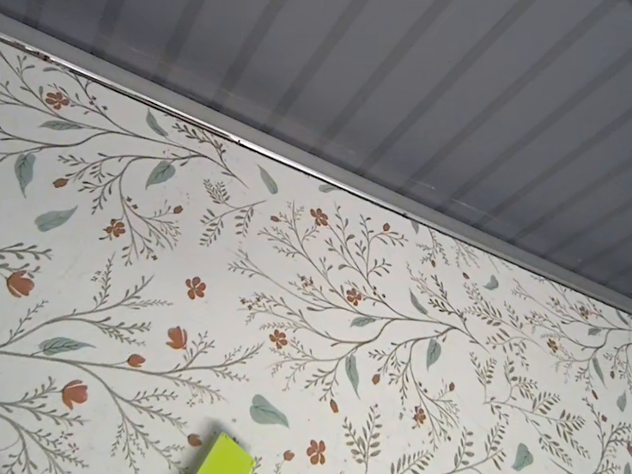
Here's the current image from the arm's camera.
camera distance point 598,384 minus point 262,246	16 centimetres
farthest of point 614,114 and point 229,370	point 614,114
camera-to-point 413,63 distance	51 centimetres
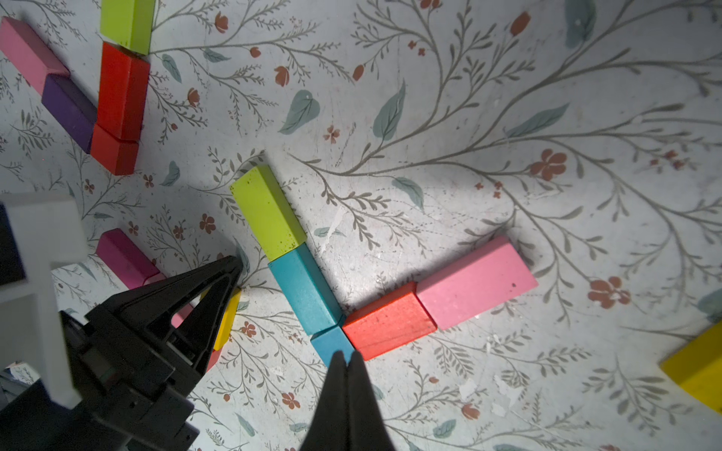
camera-to-point 589,311 distance	15 centimetres
